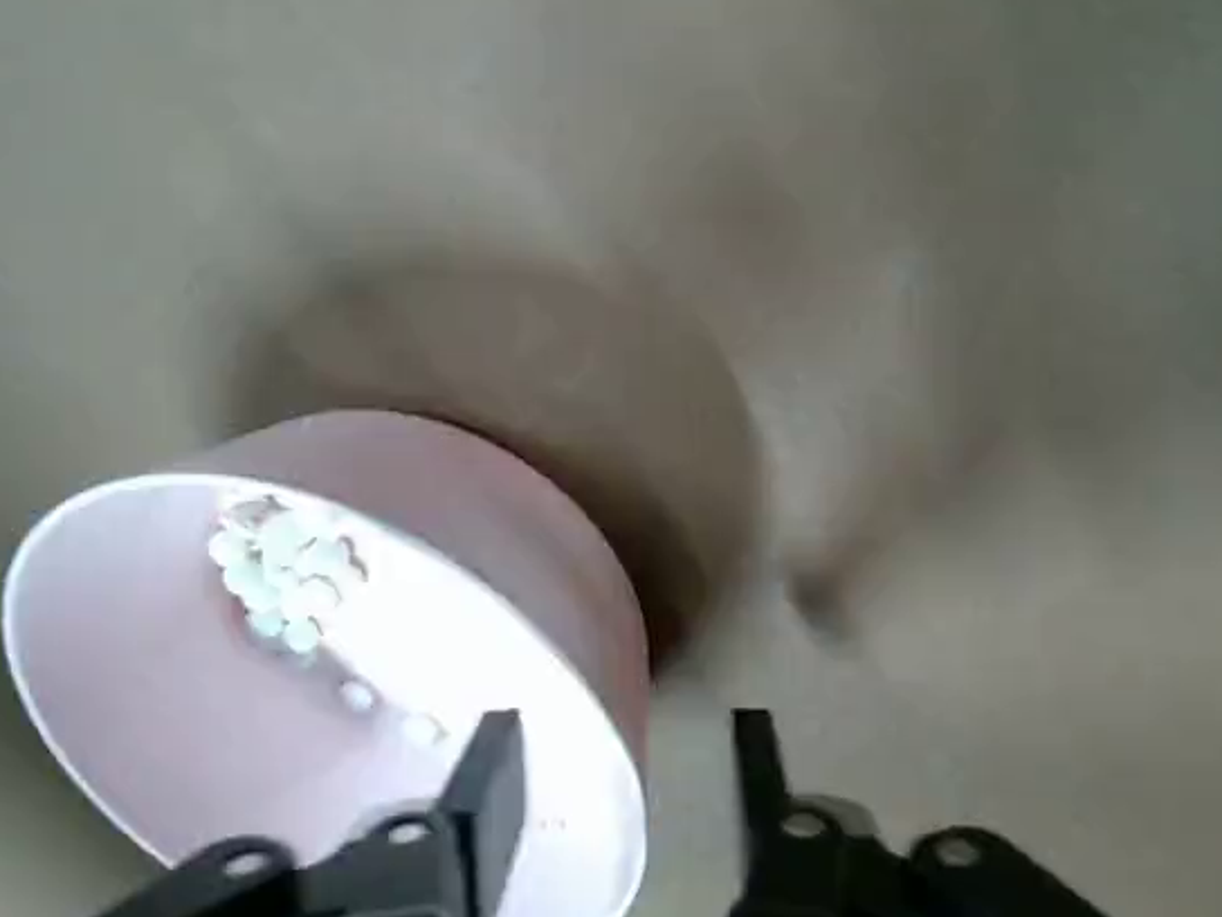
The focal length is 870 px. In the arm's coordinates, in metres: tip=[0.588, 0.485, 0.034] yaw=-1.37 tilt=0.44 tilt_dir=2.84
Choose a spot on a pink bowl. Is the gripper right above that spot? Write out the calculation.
Pink bowl: pixel (198, 740)
Where the gripper would land: (666, 643)
Error right in the image ≈ -0.095 m
Error up in the image ≈ -0.019 m
Image right, in the arm's axes = (cos(yaw), sin(yaw)) = (cos(-1.37), sin(-1.37)) = (0.199, -0.980)
Image up, in the arm's axes = (-sin(yaw), cos(yaw)) = (0.980, 0.199)
Move = error right × image right + error up × image up = -0.095 × (0.199, -0.980) + (-0.019) × (0.980, 0.199) = (-0.038, 0.089) m
Target = tip + move = (0.588, 0.485) + (-0.038, 0.089) = (0.550, 0.574) m
Distance to move = √((-0.038)² + 0.089²) = 0.097 m
Lined up (within 0.02 m)? 0.097 ≥ 0.02, so no
